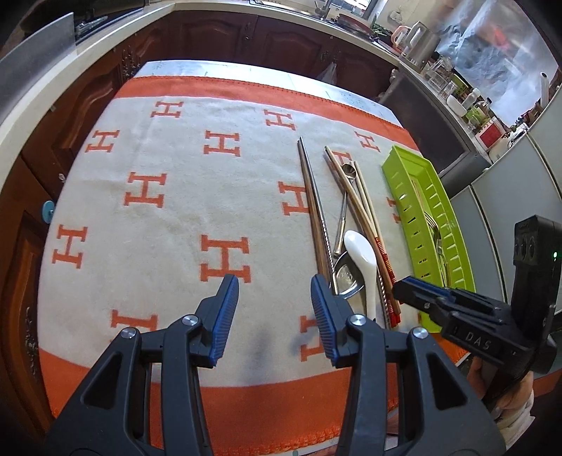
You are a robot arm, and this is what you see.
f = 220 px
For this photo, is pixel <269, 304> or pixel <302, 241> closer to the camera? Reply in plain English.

Of pixel <269, 304> and pixel <302, 241>, nearest the camera position is pixel <269, 304>.

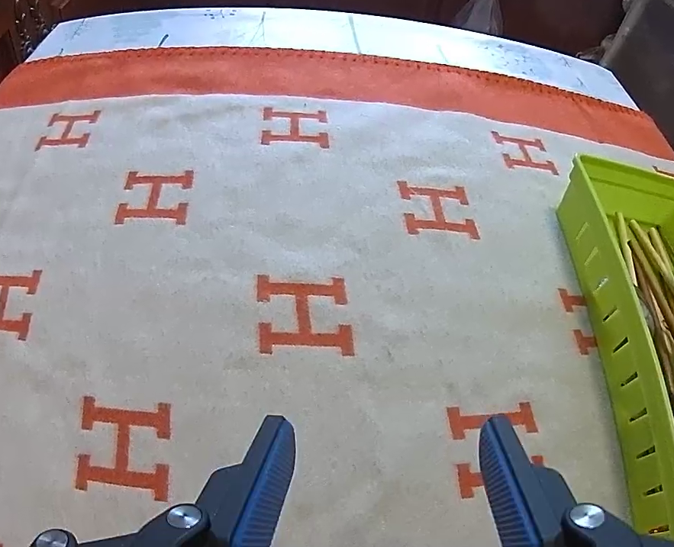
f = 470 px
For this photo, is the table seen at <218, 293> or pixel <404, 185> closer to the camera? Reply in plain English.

Of the table seen at <218, 293> and pixel <404, 185>, nearest the camera position is the table seen at <218, 293>.

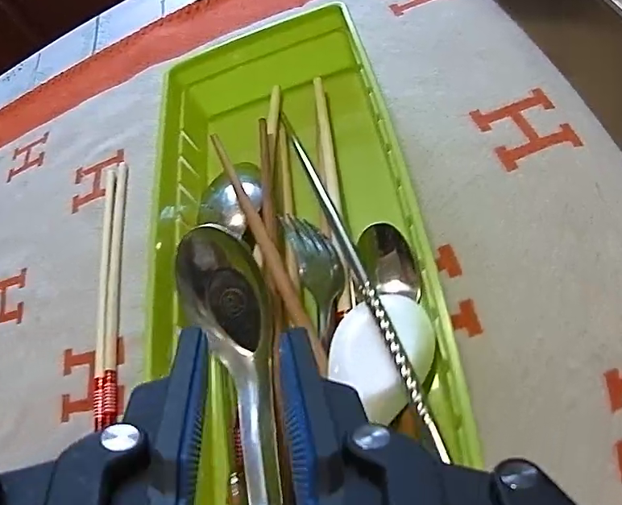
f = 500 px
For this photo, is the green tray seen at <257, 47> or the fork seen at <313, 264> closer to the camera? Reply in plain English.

Of the green tray seen at <257, 47> and the fork seen at <313, 264>, nearest the camera position is the fork.

